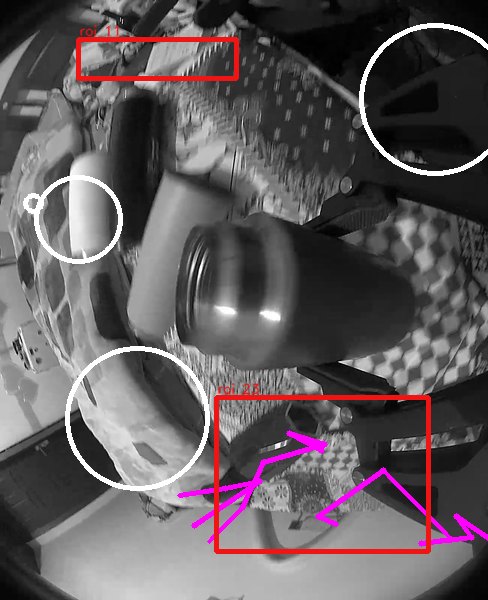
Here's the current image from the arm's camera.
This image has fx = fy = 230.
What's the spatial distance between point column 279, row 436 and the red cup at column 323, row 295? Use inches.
6.8
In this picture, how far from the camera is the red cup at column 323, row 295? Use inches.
2.8
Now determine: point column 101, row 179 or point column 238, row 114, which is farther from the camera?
point column 101, row 179
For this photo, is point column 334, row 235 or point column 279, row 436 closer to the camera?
point column 334, row 235
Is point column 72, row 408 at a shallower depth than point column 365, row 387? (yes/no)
No.
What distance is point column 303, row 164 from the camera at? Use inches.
6.3
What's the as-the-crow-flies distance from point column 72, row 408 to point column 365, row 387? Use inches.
84.2
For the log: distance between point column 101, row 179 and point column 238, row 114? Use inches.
6.7
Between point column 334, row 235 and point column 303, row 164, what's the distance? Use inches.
4.0
